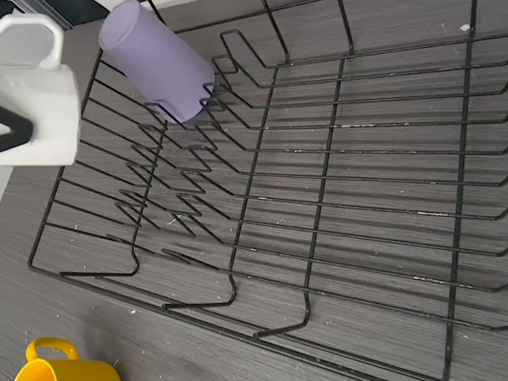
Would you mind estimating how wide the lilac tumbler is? 71 mm.
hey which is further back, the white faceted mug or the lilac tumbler The lilac tumbler.
